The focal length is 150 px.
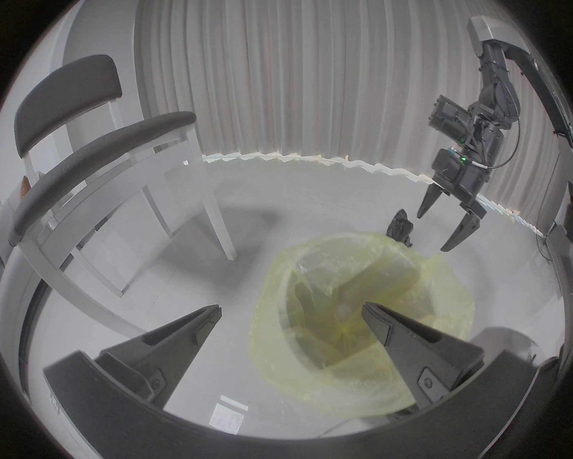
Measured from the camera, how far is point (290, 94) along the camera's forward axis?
3.161ft

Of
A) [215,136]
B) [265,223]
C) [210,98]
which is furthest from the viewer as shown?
[215,136]

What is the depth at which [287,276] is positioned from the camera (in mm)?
195

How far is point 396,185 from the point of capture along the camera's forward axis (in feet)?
3.06

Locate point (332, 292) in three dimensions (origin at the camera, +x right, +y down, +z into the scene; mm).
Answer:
(69, 93, 219)

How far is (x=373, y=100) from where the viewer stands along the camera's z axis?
828mm

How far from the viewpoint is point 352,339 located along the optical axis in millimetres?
293

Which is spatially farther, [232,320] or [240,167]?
[240,167]

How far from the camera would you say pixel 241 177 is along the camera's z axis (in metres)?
1.03

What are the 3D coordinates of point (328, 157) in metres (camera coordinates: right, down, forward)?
(0.346, -0.605, 1.193)

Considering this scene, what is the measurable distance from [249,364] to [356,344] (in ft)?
0.82

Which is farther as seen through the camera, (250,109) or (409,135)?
(250,109)

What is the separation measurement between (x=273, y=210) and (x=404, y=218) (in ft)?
1.75

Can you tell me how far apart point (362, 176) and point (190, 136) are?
1.09 m

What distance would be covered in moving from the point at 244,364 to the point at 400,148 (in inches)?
61.19

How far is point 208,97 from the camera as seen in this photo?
41.78 inches

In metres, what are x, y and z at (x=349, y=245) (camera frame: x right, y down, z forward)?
(0.109, 0.026, 0.254)

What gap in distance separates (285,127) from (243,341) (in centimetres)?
136.7

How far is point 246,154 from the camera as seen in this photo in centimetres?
138.5

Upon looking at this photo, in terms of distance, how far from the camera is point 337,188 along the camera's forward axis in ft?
2.87

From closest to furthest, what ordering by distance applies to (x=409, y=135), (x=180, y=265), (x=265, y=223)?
(x=180, y=265) < (x=265, y=223) < (x=409, y=135)

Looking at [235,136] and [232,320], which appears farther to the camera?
[235,136]

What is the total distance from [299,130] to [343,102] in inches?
16.53
